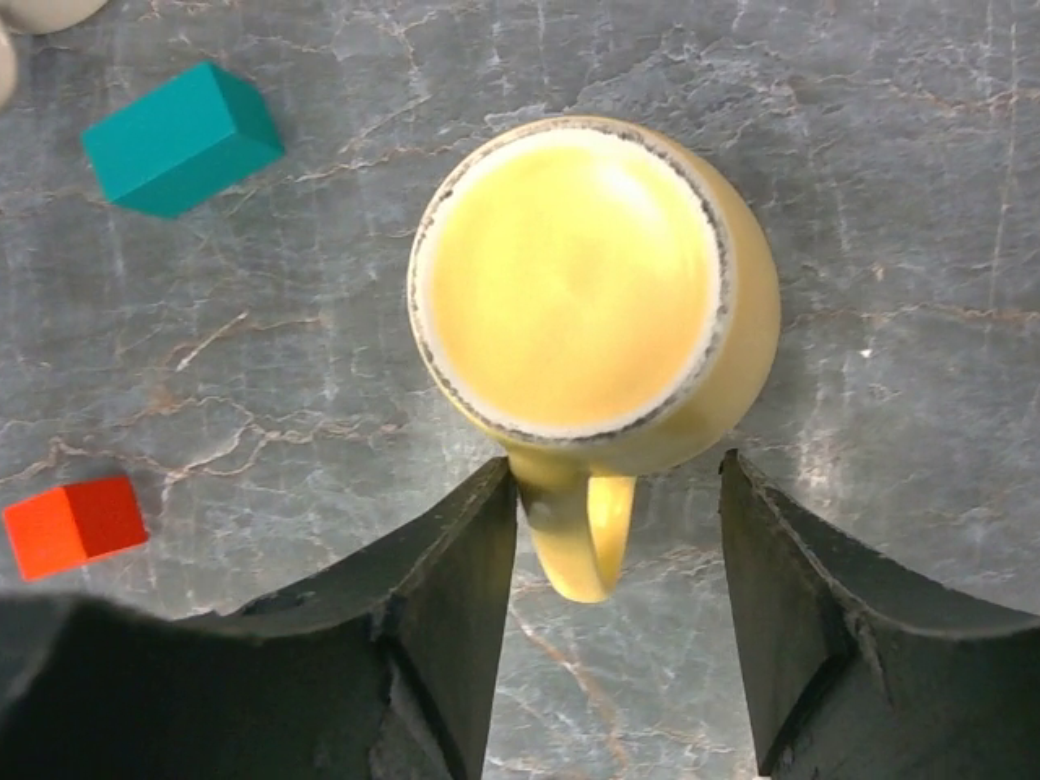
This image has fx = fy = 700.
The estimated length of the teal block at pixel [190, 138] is 0.056 m.
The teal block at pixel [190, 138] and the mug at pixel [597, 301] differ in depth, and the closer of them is the mug.
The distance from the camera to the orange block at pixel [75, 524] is 0.223 m.
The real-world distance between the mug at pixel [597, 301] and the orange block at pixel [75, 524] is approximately 0.210 m.
